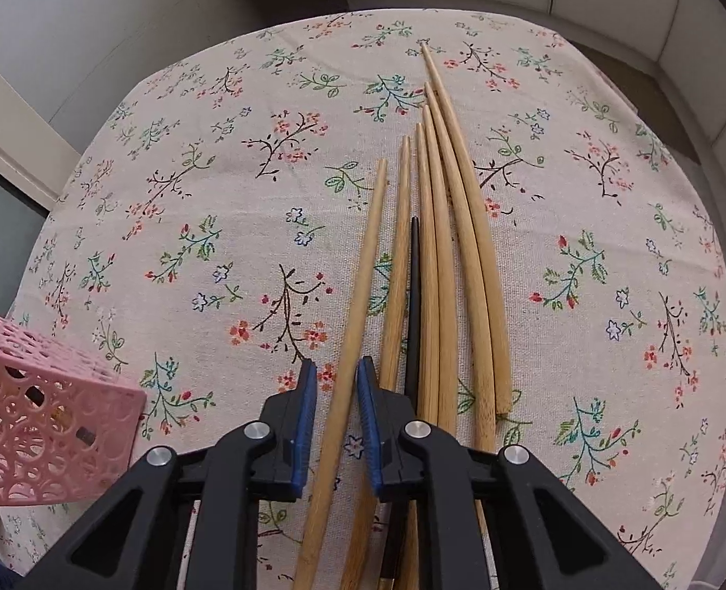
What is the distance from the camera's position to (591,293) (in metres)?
0.124

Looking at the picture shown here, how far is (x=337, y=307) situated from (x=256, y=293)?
4.0 centimetres

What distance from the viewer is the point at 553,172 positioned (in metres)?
0.147

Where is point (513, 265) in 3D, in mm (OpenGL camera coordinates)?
(68, 13, -134)

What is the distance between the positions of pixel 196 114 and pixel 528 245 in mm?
250

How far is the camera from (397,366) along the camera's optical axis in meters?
0.126

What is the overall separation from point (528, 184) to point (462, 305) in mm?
79

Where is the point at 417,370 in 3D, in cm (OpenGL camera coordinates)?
(2.2, -3.0, -12.4)

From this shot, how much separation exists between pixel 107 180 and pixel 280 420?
0.267 metres

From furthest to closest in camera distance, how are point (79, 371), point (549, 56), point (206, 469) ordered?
point (549, 56)
point (79, 371)
point (206, 469)

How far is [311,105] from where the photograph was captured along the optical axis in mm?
181

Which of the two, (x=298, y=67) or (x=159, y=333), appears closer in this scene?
(x=159, y=333)

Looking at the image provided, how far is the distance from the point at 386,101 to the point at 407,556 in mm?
236

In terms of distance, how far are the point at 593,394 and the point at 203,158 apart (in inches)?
10.17

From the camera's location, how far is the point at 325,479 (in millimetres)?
112

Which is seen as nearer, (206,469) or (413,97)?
(206,469)

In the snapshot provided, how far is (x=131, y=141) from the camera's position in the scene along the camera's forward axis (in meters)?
0.212

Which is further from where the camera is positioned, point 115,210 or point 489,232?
point 115,210

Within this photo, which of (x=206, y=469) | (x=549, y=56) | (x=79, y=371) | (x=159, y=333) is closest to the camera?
(x=206, y=469)

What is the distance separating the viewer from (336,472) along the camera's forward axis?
0.114 metres

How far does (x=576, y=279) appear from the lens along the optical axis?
5.01 inches

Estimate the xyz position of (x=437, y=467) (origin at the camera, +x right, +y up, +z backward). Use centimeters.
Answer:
(1.8, -4.0, -6.5)

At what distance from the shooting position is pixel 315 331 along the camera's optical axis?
0.136m
